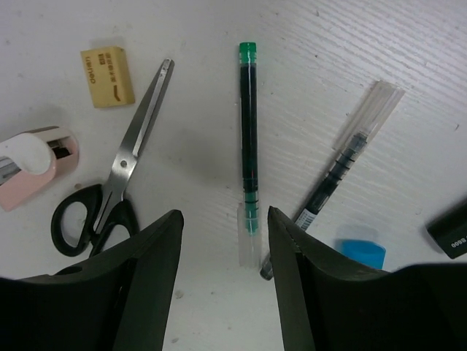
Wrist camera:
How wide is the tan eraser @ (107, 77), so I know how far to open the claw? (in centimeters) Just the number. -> 2.4
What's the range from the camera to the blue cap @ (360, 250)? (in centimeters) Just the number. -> 17.7
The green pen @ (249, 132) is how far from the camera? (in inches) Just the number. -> 6.7
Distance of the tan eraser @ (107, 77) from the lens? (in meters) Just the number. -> 0.165
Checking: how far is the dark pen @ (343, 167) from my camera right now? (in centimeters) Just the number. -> 16.9
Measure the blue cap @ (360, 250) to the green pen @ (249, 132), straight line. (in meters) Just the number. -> 0.099
